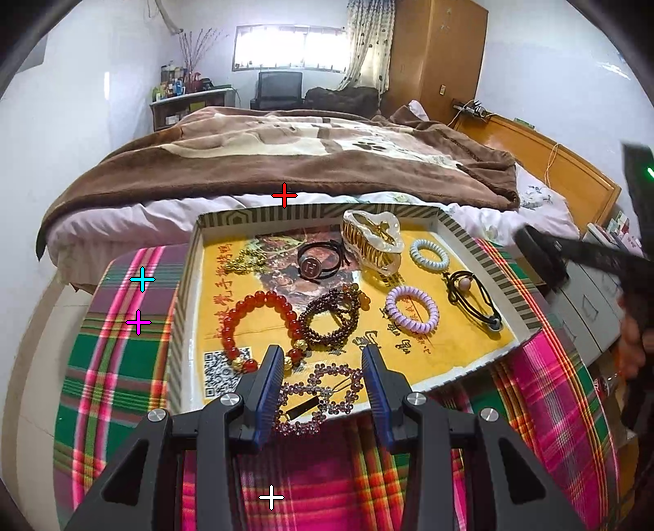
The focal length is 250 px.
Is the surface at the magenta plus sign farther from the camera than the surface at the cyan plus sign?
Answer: No
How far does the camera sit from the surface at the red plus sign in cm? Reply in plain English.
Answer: Close to 46.1 cm.
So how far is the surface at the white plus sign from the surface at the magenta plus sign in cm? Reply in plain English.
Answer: 18.4 cm
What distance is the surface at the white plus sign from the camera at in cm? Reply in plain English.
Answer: The camera is 11.0 cm from the surface at the white plus sign.
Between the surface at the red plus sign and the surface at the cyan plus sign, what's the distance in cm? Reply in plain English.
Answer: 31.7 cm or so.
